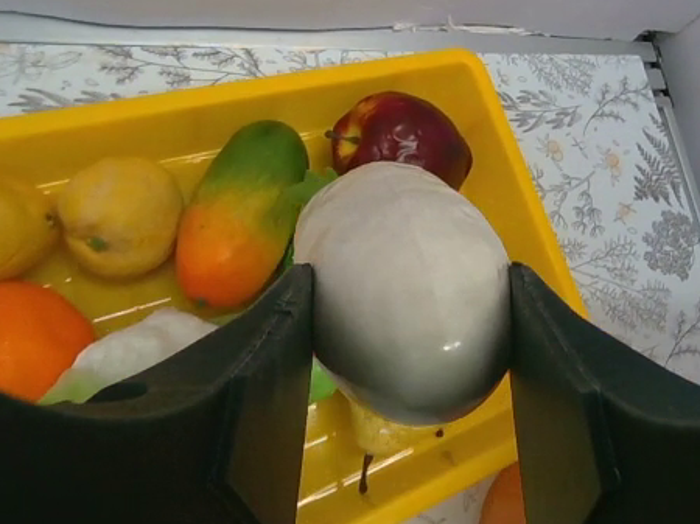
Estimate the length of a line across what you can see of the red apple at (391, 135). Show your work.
True size ~ 8.3 cm
Endpoints: (334, 128), (466, 145)
Size in pixels = sqrt((466 - 334)**2 + (145 - 128)**2) = 133 px
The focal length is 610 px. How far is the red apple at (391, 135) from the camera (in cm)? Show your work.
Depth = focal length * true size / size in pixels = 610 * 8.3 / 133 = 38.1 cm
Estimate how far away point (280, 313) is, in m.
0.109
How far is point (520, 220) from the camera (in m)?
0.395
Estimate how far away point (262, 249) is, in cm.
31.7
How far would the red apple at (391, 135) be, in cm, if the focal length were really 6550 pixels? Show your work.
Depth = focal length * true size / size in pixels = 6550 * 8.3 / 133 = 408.8 cm
